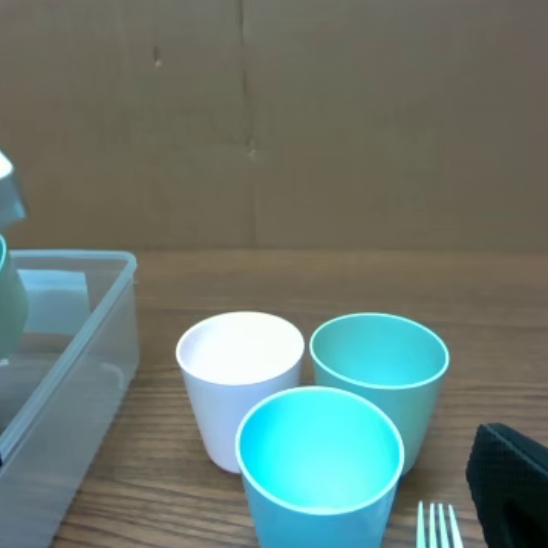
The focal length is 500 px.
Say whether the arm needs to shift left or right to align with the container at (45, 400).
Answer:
My answer: left.
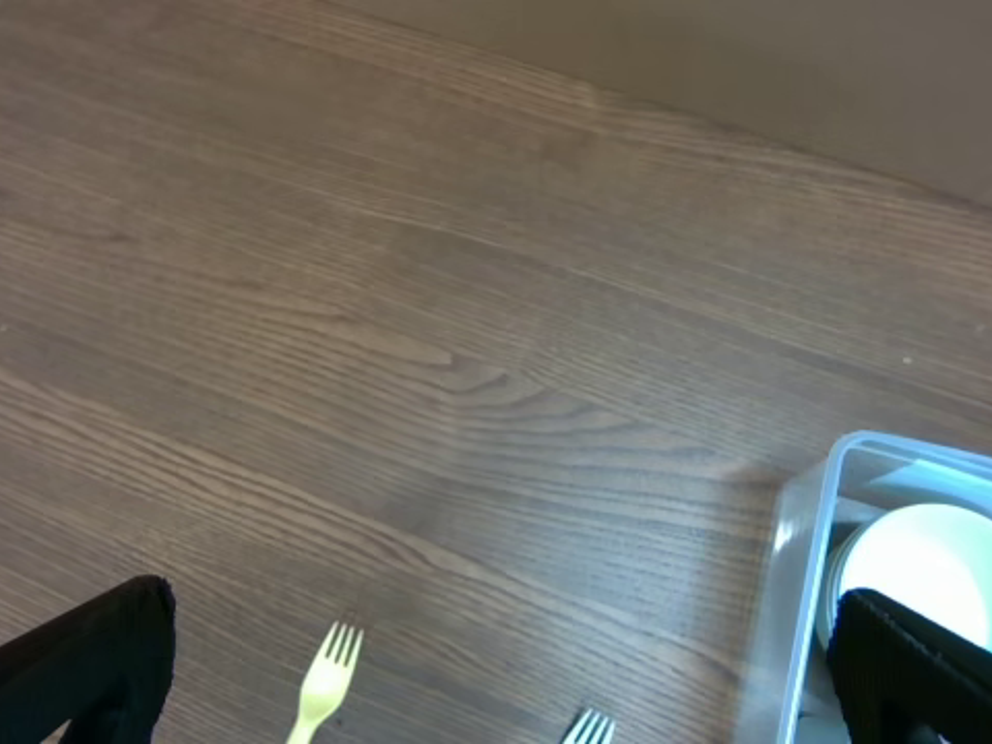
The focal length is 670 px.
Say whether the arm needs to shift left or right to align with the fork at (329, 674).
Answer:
My answer: left.
